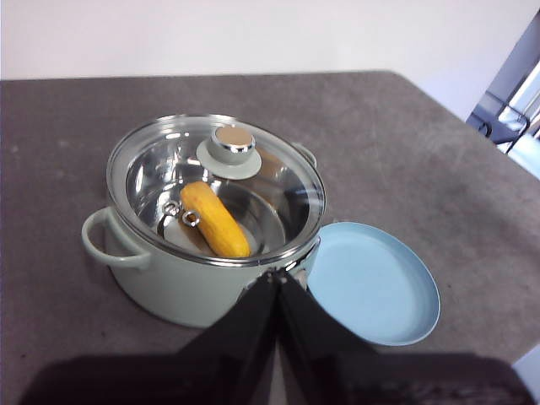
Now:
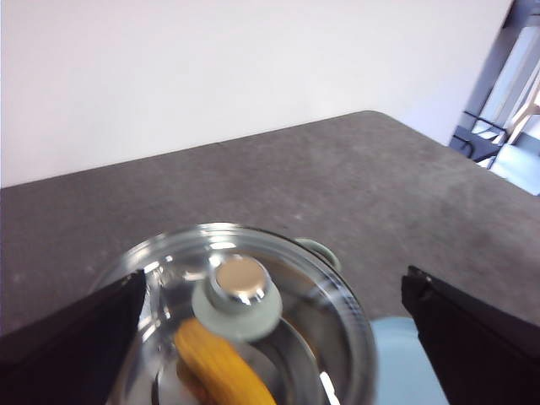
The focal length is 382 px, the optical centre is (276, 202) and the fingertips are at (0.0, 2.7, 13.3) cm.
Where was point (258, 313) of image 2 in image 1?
[242, 165]
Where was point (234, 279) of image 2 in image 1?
[229, 138]
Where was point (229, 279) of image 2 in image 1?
[225, 137]
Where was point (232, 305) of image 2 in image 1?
[224, 153]
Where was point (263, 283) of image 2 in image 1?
[249, 144]
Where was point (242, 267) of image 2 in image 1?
[236, 132]
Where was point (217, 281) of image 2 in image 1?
[216, 135]
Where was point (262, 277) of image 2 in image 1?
[250, 141]
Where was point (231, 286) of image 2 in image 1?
[226, 141]
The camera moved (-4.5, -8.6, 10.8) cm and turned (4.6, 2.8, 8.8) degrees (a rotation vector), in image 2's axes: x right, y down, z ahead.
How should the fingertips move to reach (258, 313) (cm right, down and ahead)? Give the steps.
Match in image 1: (242, 165)
Lens distortion: small
Corrected for the turn = (242, 165) rotated by (-4.6, -2.8, -8.8) degrees = (220, 203)
Disparity in y = 203 - 313 = -110 px
Pixels from centre = 203 - 202 = 1 px
Depth = (focal length * move down - pixels from centre * move ahead) / disparity = (382 * (-8.6) - 1 * 10.8) / (-110) = (-3285.2 - 10.8) / (-110) = -3296 / (-110) = 30.0 cm
Right of the camera = (x - centre x) * depth / focal length = (258 - 276) * 30.0 / 382 = -1.4 cm
Down from the camera = (y - centre y) * depth / focal length = (313 - 202) * 30.0 / 382 = 8.7 cm
Offset = (right, down, depth) - fingertips = (-1.4, 8.7, 30.0) - (0.0, 2.7, 13.3) = (-1.4, 6.0, 16.7) cm
Would the fingertips close on that exact spot? no
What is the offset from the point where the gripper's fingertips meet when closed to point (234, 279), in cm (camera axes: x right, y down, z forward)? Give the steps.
Match in image 1: (229, 138)
Lens distortion: small
Corrected for the turn = (229, 138) rotated by (-4.6, -2.8, -8.8) degrees = (204, 178)
Disparity in y = 178 - 279 = -101 px
Pixels from centre = 178 - 202 = -24 px
Depth = (focal length * move down - pixels from centre * move ahead) / disparity = (382 * (-8.6) - (-24) * 10.8) / (-101) = (-3285.2 - (-259.2)) / (-101) = -3026 / (-101) = 30.0 cm
Right of the camera = (x - centre x) * depth / focal length = (234 - 276) * 30.0 / 382 = -3.3 cm
Down from the camera = (y - centre y) * depth / focal length = (279 - 202) * 30.0 / 382 = 6.0 cm
Offset = (right, down, depth) - fingertips = (-3.3, 6.0, 30.0) - (0.0, 2.7, 13.3) = (-3.3, 3.3, 16.7) cm
Would the fingertips close on that exact spot? no
